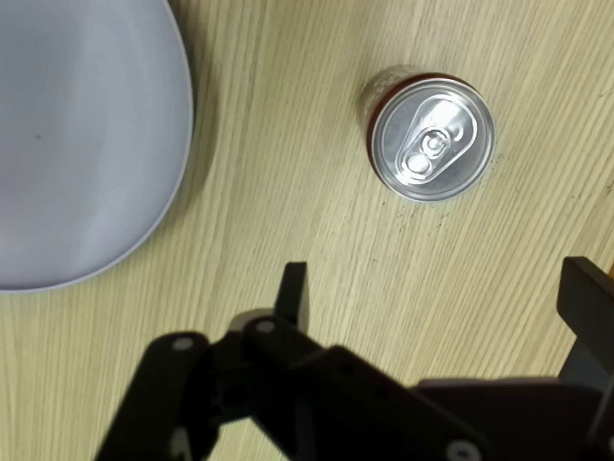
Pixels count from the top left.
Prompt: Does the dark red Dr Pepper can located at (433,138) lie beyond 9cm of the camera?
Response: yes

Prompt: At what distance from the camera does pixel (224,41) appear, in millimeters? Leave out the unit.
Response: 285

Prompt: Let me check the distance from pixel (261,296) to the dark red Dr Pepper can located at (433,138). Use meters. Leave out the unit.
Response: 0.194

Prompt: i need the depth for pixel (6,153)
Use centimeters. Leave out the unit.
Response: 31.3

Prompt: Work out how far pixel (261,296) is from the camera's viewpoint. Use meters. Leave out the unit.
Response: 0.347

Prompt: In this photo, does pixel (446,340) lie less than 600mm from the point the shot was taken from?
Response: yes

